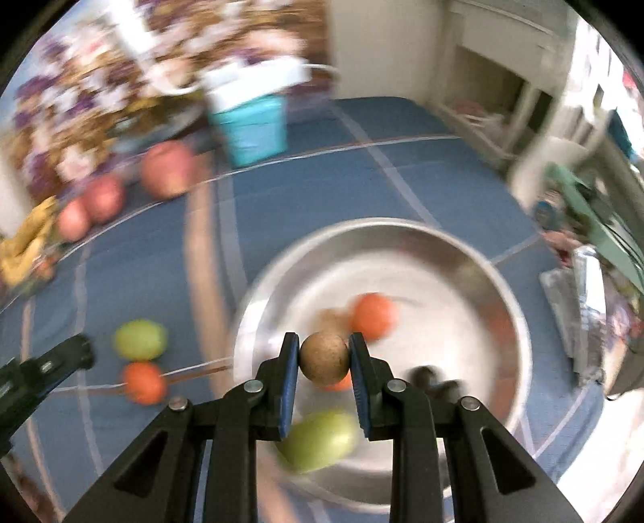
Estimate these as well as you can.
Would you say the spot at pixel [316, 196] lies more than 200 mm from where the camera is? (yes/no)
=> Yes.
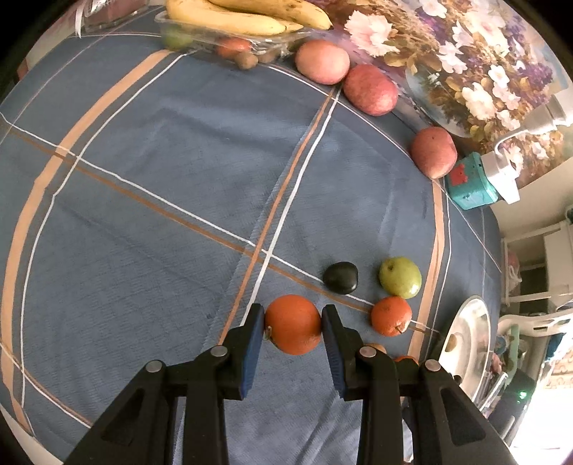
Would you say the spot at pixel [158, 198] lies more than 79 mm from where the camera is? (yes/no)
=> Yes.
